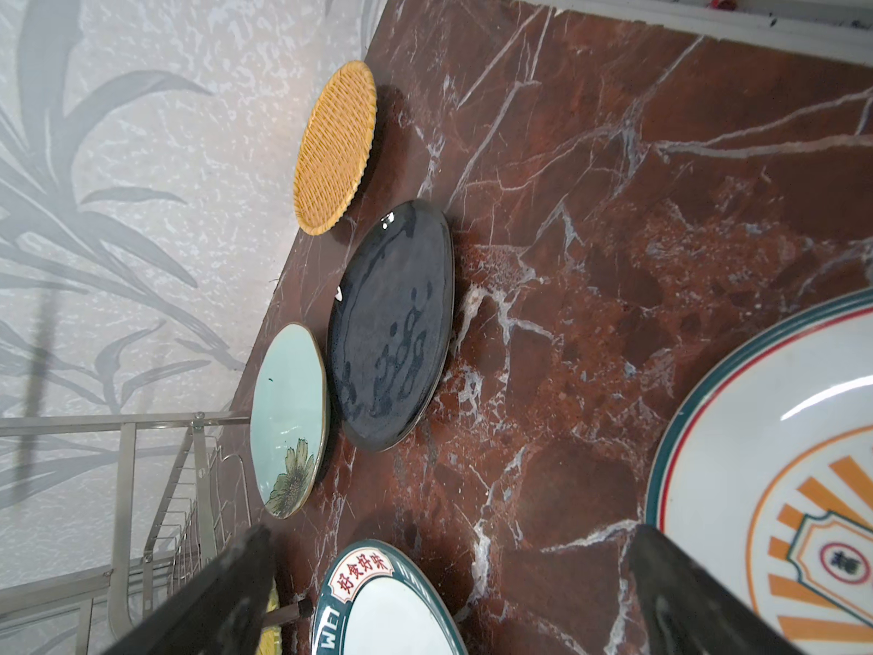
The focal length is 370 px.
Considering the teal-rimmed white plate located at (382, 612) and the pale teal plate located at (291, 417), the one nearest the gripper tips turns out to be the teal-rimmed white plate.
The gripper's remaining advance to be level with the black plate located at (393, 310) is 22.9 cm.
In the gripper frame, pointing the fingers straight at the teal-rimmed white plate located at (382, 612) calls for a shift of 4.7 cm left and 21.6 cm down.
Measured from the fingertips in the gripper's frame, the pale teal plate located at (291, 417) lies 17.9 cm left, 19.5 cm down and 28.7 cm forward.
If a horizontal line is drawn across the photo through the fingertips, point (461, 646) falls below it.
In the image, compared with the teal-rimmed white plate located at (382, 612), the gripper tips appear higher.
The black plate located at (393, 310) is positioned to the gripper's left.
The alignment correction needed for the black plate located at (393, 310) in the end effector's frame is 4.3 cm left and 4.1 cm down.
